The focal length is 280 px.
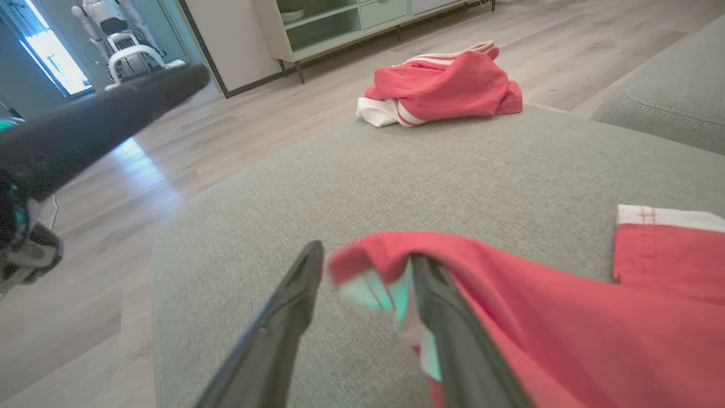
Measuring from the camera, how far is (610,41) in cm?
144.6

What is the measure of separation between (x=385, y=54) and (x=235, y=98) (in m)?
1.115

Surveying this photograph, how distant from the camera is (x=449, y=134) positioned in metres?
0.310

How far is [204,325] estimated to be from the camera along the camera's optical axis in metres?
0.211

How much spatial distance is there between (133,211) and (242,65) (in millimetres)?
1363

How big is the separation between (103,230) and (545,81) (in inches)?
75.99

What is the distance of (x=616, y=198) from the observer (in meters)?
0.192

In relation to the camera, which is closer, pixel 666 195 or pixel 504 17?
pixel 666 195

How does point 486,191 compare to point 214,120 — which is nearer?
point 486,191

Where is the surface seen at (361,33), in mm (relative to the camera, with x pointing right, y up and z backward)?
(-13, 1340, -1905)

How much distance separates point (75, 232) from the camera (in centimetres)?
107.8

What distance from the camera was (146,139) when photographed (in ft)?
5.587

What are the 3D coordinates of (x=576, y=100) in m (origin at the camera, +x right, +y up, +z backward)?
(0.828, 0.493, -1.054)

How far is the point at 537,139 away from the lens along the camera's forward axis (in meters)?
0.272

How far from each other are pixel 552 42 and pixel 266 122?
5.603 feet

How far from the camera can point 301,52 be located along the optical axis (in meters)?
1.814

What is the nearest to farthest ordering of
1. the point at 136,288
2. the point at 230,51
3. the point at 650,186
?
the point at 650,186, the point at 136,288, the point at 230,51
